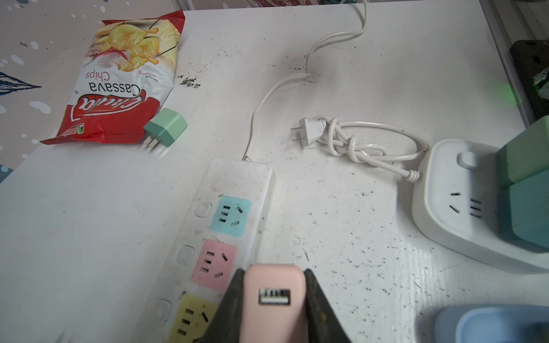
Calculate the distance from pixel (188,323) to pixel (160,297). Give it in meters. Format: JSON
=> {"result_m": 0.034}
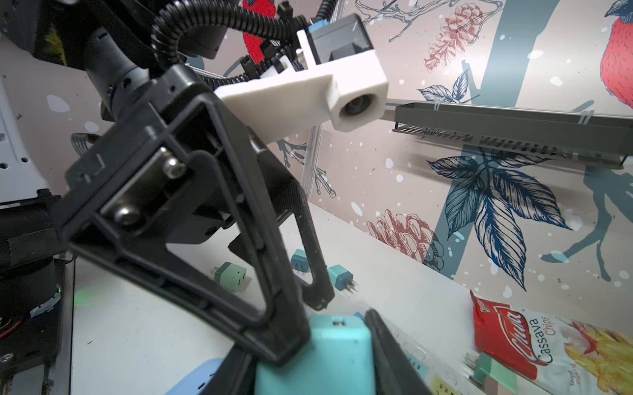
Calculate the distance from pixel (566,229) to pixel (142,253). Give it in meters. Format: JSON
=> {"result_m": 0.745}
